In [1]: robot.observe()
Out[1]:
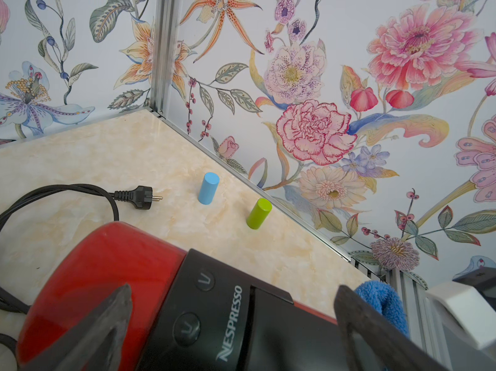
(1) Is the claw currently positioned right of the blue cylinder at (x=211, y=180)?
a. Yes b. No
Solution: a
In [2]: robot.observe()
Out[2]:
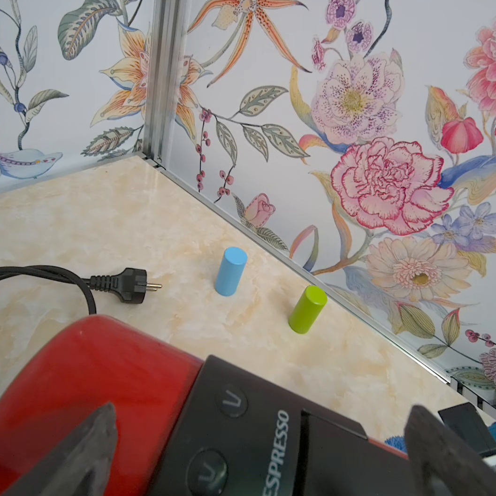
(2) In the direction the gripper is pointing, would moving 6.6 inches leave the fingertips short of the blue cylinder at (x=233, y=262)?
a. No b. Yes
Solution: b
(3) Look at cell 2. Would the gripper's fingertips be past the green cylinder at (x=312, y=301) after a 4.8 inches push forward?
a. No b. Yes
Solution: a
